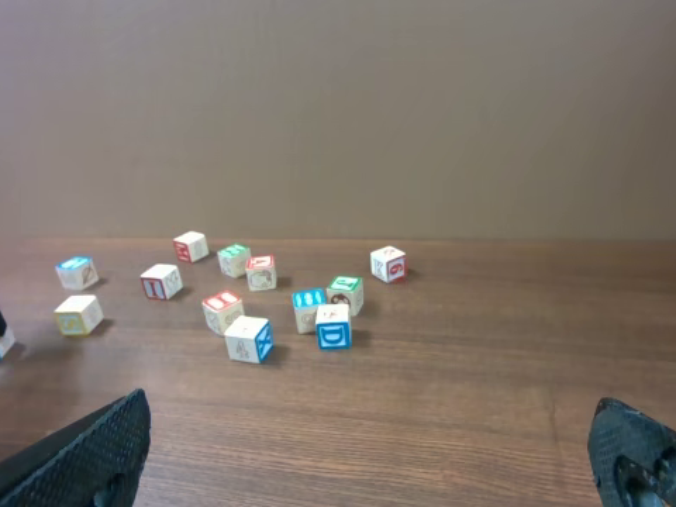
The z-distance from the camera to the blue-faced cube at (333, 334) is four hundred twelve millimetres.
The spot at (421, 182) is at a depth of five hundred ninety-six millimetres.
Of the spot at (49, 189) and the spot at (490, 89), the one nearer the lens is the spot at (490, 89).
